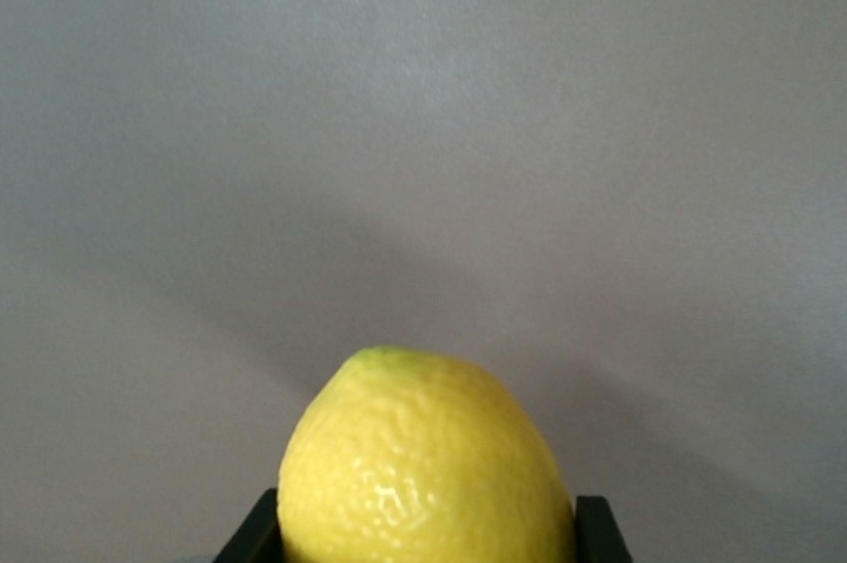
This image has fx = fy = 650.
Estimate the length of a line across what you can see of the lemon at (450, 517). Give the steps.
Actual size ≈ 6.3 cm
Opposite edges: (279, 517), (571, 517)
Size in pixels = 571 − 279 = 292 px
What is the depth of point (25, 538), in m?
0.315
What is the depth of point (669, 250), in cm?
24.2
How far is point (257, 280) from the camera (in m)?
0.272
